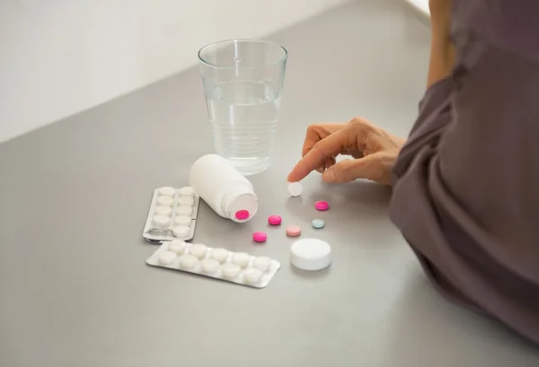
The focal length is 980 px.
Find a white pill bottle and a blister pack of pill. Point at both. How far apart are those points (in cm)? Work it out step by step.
White pill bottle: at (224, 187), depth: about 80.7 cm
Blister pack of pill: at (216, 263), depth: about 75.3 cm
Difference across the image: about 5.8 cm
Depth difference = 80.7 - 75.3 = 5.4 cm
Distance = sqrt(difference across the image^2 + depth difference^2) = sqrt(5.8^2 + 5.4^2) = 7.9 cm
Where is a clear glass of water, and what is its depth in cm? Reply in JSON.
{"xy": [243, 99], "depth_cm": 90.4}
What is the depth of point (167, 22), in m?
1.064
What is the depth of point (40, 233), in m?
0.794
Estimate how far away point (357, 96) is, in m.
1.047
